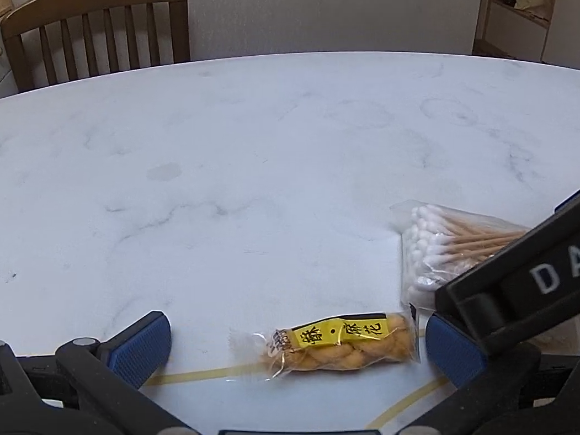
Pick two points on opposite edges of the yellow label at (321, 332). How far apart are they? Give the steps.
Actual size ≈ 4.0 cm
Endpoints: (274, 338), (388, 324)
Size in the image = √((388 − 274)² + (338 − 324)²) = 115 px
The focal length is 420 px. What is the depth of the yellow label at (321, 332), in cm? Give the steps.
Depth = focal length × actual size / size in the image = 420 × 4.0 / 115 = 14.6 cm
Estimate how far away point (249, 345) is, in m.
0.154
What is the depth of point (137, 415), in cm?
6.5
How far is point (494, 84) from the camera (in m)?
0.348
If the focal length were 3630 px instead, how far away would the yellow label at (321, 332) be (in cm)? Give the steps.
Depth = focal length × actual size / size in the image = 3630 × 4.0 / 115 = 126.3 cm
